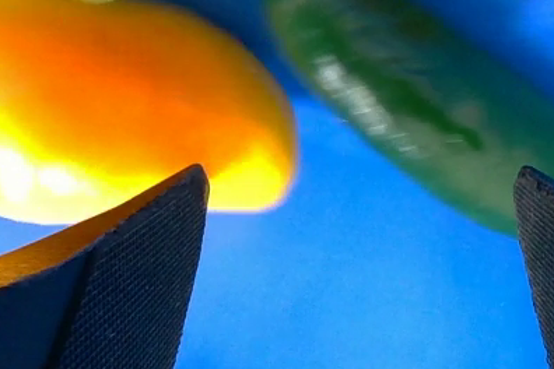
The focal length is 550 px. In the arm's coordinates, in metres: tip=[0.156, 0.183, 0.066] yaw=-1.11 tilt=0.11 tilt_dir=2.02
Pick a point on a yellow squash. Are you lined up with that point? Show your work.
Yellow squash: at (53, 104)
Spot straight below the gripper: (359, 146)
Error right in the image ≈ -0.071 m
Error up in the image ≈ 0.028 m
Image right, in the arm's axes = (cos(yaw), sin(yaw)) = (cos(-1.11), sin(-1.11)) = (0.445, -0.896)
Image up, in the arm's axes = (-sin(yaw), cos(yaw)) = (0.896, 0.445)
Move = error right × image right + error up × image up = -0.071 × (0.445, -0.896) + 0.028 × (0.896, 0.445) = (-0.007, 0.076) m
Target = tip + move = (0.156, 0.183) + (-0.007, 0.076) = (0.149, 0.259) m
Distance to move = √((-0.007)² + 0.076²) = 0.076 m
Lined up (within 0.02 m)? 0.076 ≥ 0.02, so no
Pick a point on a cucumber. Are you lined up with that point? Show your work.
Cucumber: at (448, 112)
Spot straight below the gripper: (359, 146)
Error right in the image ≈ 0.024 m
Error up in the image ≈ 0.013 m
Image right, in the arm's axes = (cos(yaw), sin(yaw)) = (cos(-1.11), sin(-1.11)) = (0.445, -0.896)
Image up, in the arm's axes = (-sin(yaw), cos(yaw)) = (0.896, 0.445)
Move = error right × image right + error up × image up = 0.024 × (0.445, -0.896) + 0.013 × (0.896, 0.445) = (0.022, -0.016) m
Target = tip + move = (0.156, 0.183) + (0.022, -0.016) = (0.178, 0.167) m
Distance to move = √(0.022² + (-0.016)²) = 0.027 m
Lined up (within 0.02 m)? 0.027 ≥ 0.02, so no
